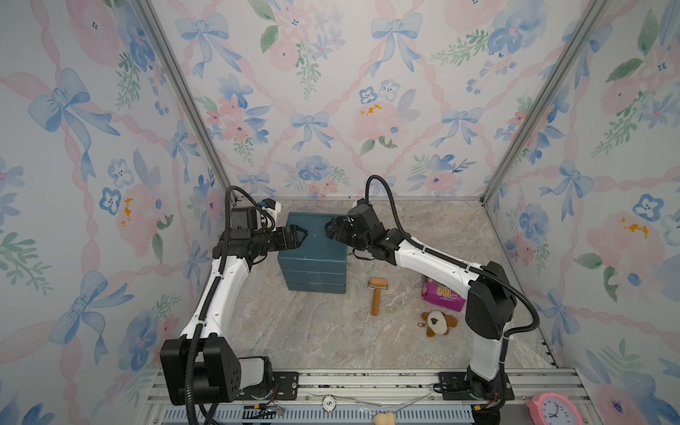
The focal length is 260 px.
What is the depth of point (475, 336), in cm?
57.7
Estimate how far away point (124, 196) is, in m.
0.635
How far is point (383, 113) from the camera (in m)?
0.966
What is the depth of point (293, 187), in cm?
122.9
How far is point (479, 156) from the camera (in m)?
1.103
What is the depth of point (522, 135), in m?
0.987
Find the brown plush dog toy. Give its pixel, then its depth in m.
(437, 323), 0.842 m
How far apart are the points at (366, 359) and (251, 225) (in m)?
0.530
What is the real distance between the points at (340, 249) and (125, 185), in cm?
55.7
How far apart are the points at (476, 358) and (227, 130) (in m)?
1.085
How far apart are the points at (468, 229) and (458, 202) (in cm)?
15.9
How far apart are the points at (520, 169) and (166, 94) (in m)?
1.294
